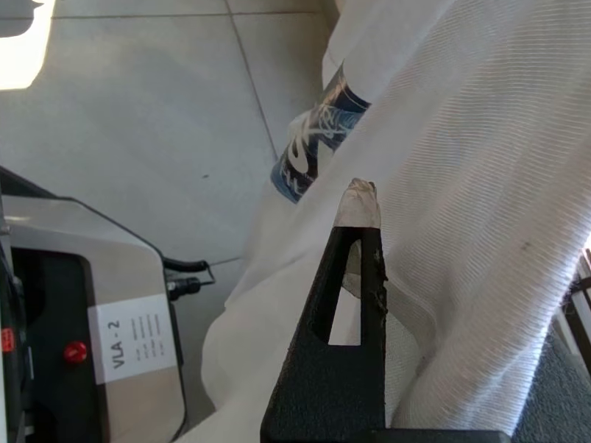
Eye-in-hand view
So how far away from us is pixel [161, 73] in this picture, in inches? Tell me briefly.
Relative to the camera, pixel [161, 73] sits at a depth of 43.2 in.
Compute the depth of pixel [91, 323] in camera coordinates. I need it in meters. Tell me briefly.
In camera coordinates, pixel [91, 323] has a depth of 0.674 m.
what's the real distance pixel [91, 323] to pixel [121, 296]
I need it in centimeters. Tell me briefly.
The 3D distance between pixel [91, 323] and pixel [121, 296] comes to 4.8 cm.
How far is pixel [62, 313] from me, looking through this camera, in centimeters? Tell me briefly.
The distance between the lens and pixel [62, 313] is 67.4 cm.
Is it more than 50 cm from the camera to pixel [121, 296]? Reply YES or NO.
YES
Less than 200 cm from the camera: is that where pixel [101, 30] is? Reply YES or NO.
YES
